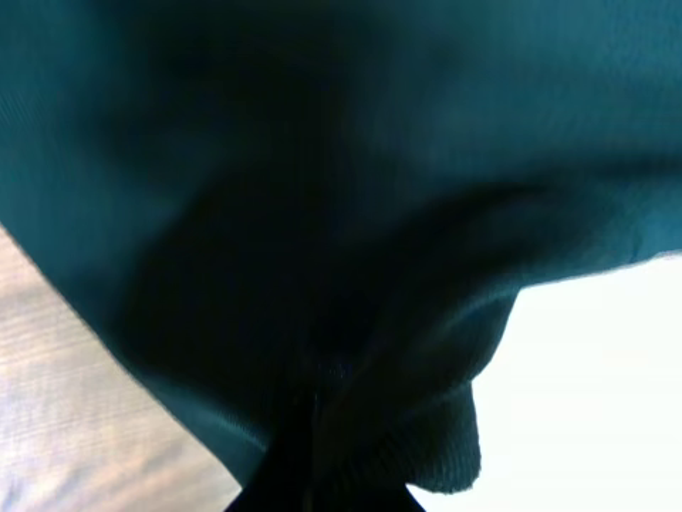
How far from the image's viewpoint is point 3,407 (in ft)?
0.600

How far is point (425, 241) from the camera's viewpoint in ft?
0.486

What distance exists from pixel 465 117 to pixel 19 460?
0.230m

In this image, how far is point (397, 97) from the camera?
0.419 ft

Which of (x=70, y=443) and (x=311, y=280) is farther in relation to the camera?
(x=70, y=443)

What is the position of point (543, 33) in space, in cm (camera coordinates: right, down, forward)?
(5.3, -5.8, 12.1)

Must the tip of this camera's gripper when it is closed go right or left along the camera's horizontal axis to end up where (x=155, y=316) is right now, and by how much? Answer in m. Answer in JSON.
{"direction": "left", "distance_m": 0.060}

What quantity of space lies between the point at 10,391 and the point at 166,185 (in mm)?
116

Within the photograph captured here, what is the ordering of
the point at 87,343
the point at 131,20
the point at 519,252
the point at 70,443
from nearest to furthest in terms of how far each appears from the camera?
the point at 131,20 → the point at 519,252 → the point at 87,343 → the point at 70,443

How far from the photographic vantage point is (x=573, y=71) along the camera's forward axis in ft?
0.416

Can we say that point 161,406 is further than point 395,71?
Yes

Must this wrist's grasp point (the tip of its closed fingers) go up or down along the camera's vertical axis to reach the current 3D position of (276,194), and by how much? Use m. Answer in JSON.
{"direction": "up", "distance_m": 0.053}

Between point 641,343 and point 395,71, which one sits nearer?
point 395,71

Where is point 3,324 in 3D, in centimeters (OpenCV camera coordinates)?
(-12.2, 2.5, 16.3)

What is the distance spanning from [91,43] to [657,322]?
0.715 ft

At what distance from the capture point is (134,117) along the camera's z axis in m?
0.128

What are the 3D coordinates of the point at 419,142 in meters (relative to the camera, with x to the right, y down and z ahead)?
(0.023, -0.033, 0.135)

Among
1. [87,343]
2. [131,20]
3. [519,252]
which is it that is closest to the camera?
[131,20]

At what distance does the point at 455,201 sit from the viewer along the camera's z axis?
144 millimetres

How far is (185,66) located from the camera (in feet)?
0.395

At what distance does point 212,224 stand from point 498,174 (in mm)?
89

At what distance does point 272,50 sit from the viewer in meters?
0.118

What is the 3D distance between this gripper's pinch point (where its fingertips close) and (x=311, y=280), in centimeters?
6.2

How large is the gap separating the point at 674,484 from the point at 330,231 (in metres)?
0.237

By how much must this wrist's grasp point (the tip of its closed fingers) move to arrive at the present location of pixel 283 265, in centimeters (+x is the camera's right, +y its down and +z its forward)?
(-1.6, -3.1, 5.4)

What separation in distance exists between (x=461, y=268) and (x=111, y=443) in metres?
0.166

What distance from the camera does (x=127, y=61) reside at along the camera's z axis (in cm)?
11.9
